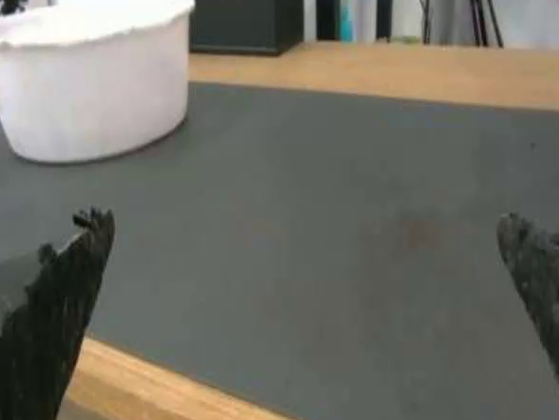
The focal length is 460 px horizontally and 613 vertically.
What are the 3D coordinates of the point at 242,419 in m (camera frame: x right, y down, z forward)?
(-0.017, 0.073, 0.212)

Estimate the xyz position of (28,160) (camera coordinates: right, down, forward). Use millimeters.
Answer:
(-259, -38, 470)

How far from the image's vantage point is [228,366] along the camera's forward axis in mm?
235

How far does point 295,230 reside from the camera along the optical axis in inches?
12.91

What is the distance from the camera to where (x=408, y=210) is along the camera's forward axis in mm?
337

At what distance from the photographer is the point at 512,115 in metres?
0.465

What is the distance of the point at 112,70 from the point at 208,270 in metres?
0.198

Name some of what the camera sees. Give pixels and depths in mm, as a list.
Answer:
- mat (342,199): 357 mm

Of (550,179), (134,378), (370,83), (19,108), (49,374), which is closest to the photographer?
(49,374)

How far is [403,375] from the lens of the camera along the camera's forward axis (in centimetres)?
22.0

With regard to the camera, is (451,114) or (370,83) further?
(370,83)

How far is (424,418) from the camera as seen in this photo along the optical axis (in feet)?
0.662

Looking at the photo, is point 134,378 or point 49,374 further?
point 134,378

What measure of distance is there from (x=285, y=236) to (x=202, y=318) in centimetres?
8.3

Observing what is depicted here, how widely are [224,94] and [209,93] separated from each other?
0.070 ft

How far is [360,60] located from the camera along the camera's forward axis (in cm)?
69.6

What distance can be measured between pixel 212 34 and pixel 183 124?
31.5 cm

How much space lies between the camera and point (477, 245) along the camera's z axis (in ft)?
0.973
